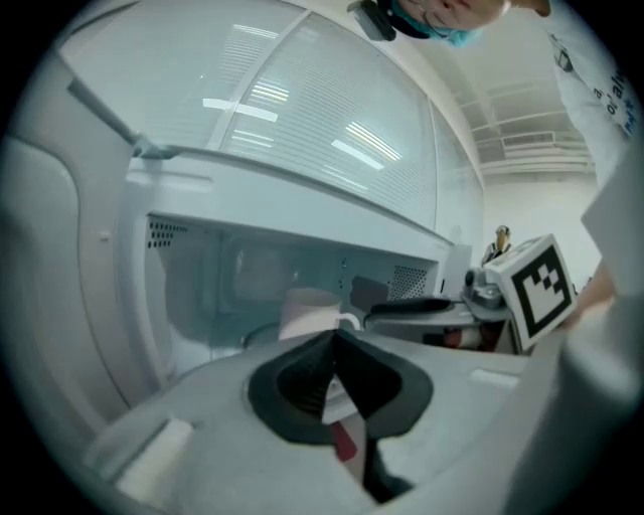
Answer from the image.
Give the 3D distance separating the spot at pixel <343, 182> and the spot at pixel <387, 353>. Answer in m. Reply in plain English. roughly 0.57 m
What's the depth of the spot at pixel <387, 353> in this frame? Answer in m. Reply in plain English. Its depth is about 0.07 m.
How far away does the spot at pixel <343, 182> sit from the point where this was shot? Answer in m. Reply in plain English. Roughly 0.53 m.
